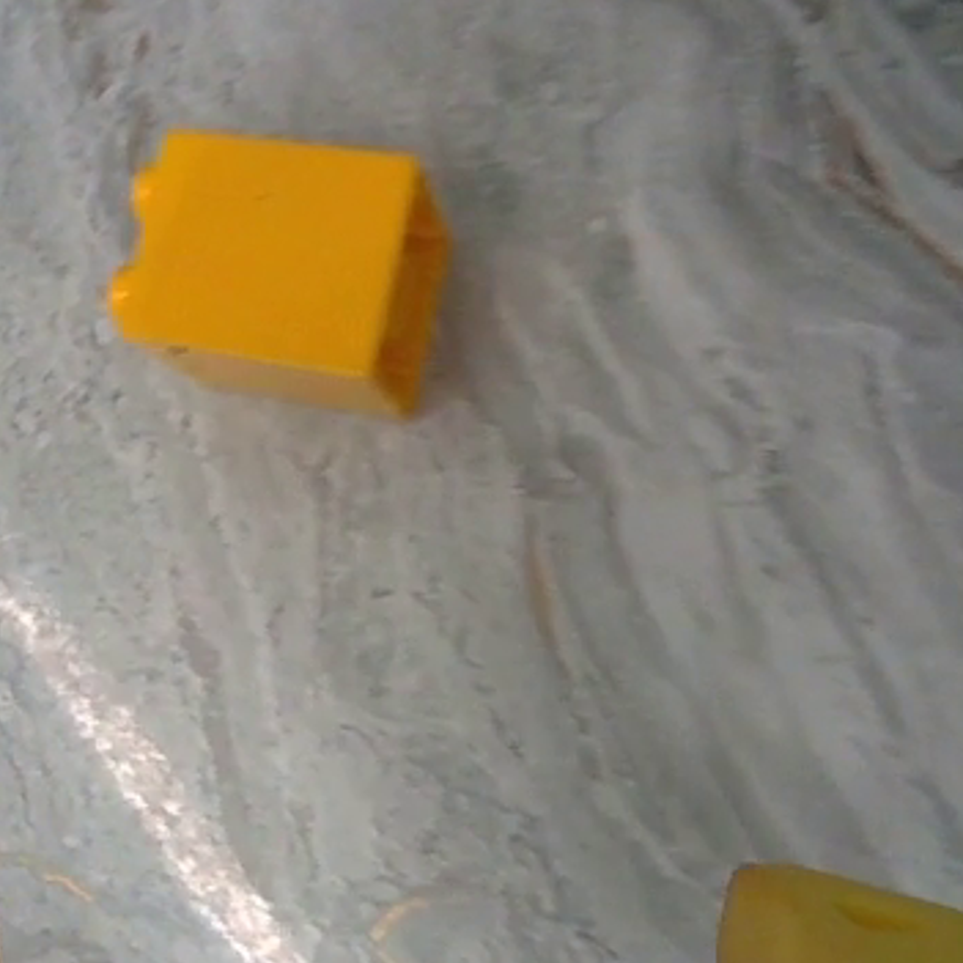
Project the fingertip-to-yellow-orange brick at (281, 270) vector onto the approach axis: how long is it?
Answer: Around 7.9 cm.
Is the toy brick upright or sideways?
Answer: Sideways
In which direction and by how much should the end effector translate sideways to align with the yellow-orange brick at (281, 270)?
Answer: 1.0 cm to the left.
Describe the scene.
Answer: A yellow-orange toy brick lies with its studs facing left on a grey, veined, marble-like surface. Part of a smooth yellow object shows in the bottom right corner, and a bright streak of reflected light crosses the lower left.
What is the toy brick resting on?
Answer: The toy brick is resting on a grey, marble-patterned surface.
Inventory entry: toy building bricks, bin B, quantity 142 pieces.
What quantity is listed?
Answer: 142 pieces
